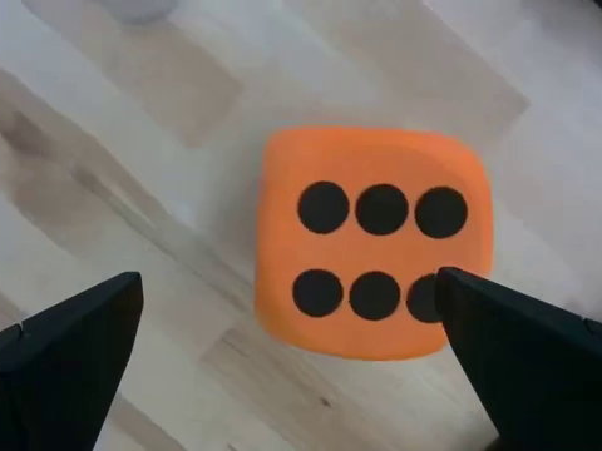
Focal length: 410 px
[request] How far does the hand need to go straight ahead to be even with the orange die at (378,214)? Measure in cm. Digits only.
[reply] 2.8
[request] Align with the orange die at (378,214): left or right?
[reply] right
